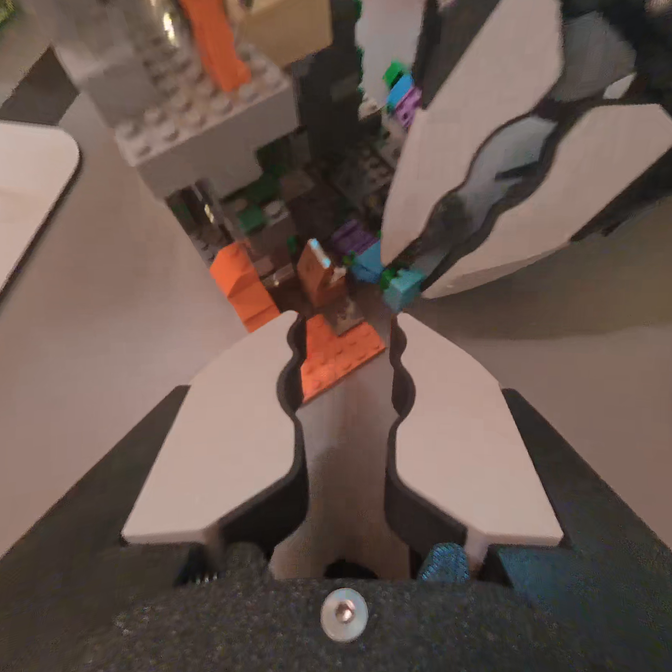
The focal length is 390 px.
more distant of the surface at (x=160, y=155) / the surface at (x=233, y=527) = The surface at (x=160, y=155)
spatial distance the surface at (x=45, y=14) to the surface at (x=160, y=155) = 1.5in
depth at the surface at (x=258, y=37) = 5.0in
which farther the surface at (x=659, y=253) vs the surface at (x=45, y=14) = The surface at (x=659, y=253)
deeper of the surface at (x=294, y=317) and the surface at (x=179, y=218) = The surface at (x=179, y=218)
